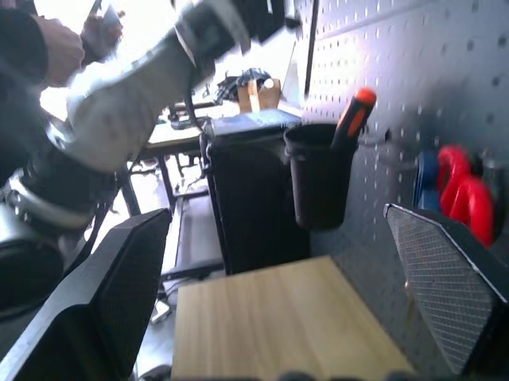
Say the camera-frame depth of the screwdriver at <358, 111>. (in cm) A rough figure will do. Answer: 31 centimeters
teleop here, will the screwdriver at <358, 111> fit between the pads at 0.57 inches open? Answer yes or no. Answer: No
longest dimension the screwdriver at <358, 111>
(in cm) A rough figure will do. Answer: 7 centimeters
